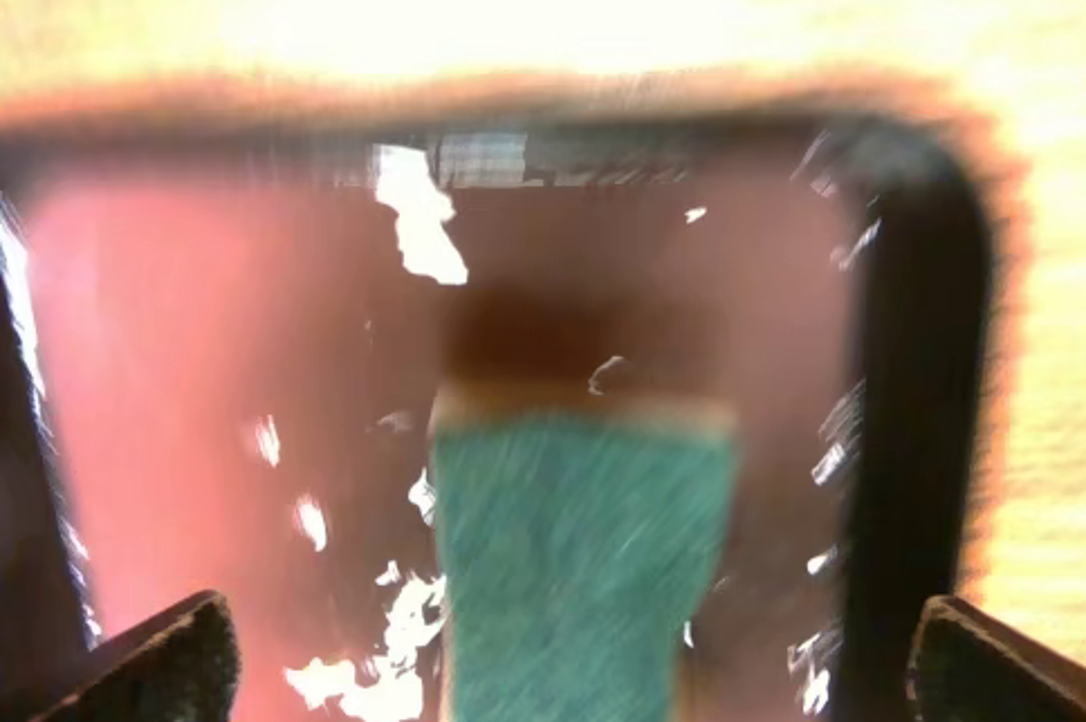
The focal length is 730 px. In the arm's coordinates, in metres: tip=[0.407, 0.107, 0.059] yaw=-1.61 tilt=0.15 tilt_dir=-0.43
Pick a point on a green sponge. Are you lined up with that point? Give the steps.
Green sponge: at (582, 525)
Going straight down, the gripper lands at: (557, 455)
Error right in the image ≈ 0.005 m
Error up in the image ≈ -0.016 m
Image right, in the arm's axes = (cos(yaw), sin(yaw)) = (cos(-1.61), sin(-1.61)) = (-0.039, -0.999)
Image up, in the arm's axes = (-sin(yaw), cos(yaw)) = (0.999, -0.039)
Move = error right × image right + error up × image up = 0.005 × (-0.039, -0.999) + (-0.016) × (0.999, -0.039) = (-0.016, -0.004) m
Target = tip + move = (0.407, 0.107) + (-0.016, -0.004) = (0.391, 0.103) m
Length of the move = √((-0.016)² + (-0.004)²) = 0.016 m
Lined up (within 0.02 m)? 0.016 < 0.02, so yes
